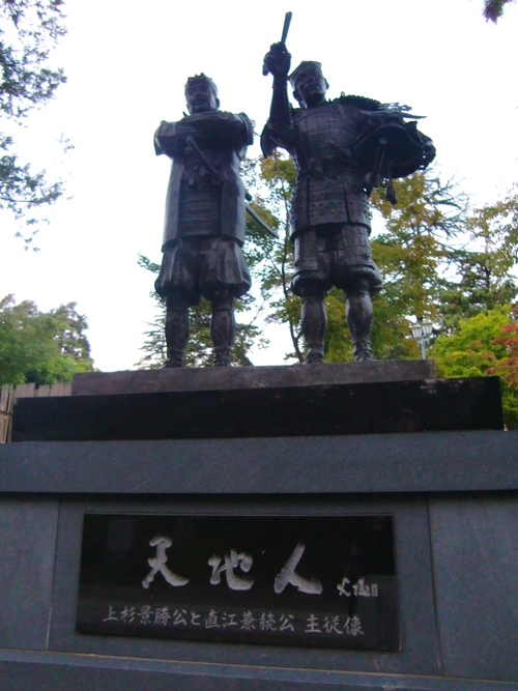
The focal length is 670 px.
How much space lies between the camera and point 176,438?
3.69 meters

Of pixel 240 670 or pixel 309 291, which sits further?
pixel 309 291

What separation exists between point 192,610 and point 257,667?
415 millimetres

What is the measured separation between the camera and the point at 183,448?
11.6ft

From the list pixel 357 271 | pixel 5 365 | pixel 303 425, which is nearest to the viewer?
pixel 303 425

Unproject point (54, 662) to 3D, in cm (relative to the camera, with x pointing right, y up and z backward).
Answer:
(-98, -153, -322)

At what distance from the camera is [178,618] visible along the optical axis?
10.8 ft

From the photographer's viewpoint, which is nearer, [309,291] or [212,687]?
[212,687]

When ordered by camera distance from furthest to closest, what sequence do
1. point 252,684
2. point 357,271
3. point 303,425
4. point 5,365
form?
point 5,365 → point 357,271 → point 303,425 → point 252,684

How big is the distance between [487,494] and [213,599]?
1.41 meters

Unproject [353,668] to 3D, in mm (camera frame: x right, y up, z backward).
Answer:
(430, -1466, -3035)

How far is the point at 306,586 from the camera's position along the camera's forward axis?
125 inches

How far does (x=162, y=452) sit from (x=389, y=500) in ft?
3.96

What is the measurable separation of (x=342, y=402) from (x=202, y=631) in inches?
52.1

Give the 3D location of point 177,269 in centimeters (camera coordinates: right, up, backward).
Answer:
(-56, 52, -462)

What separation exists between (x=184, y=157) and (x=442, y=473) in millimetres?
3033

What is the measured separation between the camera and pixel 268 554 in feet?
10.7

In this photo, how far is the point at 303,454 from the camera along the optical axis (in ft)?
11.1

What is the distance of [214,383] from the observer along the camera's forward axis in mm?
3982

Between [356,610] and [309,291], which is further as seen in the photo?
[309,291]

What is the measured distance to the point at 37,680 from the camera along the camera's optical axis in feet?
10.5

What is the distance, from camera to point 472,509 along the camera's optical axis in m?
3.14

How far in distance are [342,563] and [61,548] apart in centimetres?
149
